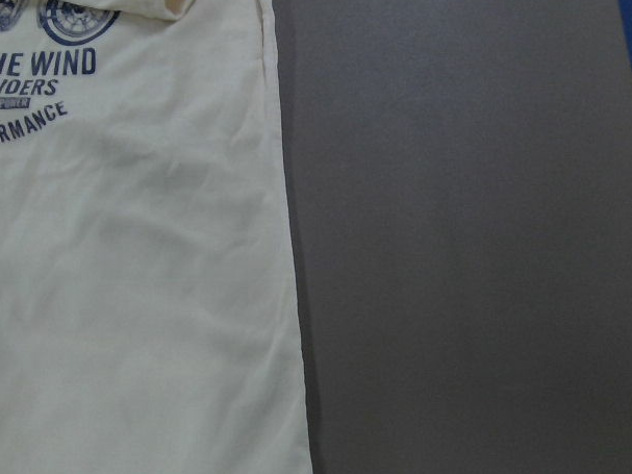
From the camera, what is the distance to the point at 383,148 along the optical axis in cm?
27.0

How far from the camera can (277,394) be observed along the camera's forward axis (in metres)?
0.242

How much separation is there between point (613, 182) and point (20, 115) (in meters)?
0.336

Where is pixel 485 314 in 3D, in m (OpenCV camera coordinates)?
(0.088, 0.040, 0.249)

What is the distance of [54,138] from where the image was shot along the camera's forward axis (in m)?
0.277

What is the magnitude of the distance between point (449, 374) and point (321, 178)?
0.123 meters

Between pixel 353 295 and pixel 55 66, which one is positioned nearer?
pixel 353 295

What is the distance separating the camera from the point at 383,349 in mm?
248

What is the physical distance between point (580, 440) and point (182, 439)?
19.5 centimetres

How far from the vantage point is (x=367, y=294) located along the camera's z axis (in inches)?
9.99

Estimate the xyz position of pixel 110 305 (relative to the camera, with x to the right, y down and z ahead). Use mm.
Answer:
(-109, 37, 256)

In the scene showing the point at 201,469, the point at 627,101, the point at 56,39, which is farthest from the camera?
the point at 56,39

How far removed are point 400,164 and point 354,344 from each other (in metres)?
0.102

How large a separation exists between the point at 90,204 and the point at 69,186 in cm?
1.7

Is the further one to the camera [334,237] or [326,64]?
[326,64]

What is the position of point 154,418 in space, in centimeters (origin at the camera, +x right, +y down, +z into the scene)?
(-8.1, 9.1, 24.3)

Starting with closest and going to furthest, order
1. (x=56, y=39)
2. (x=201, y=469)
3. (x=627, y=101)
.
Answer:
(x=201, y=469), (x=627, y=101), (x=56, y=39)

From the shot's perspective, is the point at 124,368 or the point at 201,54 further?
the point at 201,54

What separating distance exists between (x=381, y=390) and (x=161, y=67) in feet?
0.723

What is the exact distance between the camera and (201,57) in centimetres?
28.5

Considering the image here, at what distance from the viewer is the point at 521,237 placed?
0.257 m

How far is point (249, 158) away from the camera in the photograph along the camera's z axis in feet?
0.890

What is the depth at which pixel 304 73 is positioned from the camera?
28.2 cm
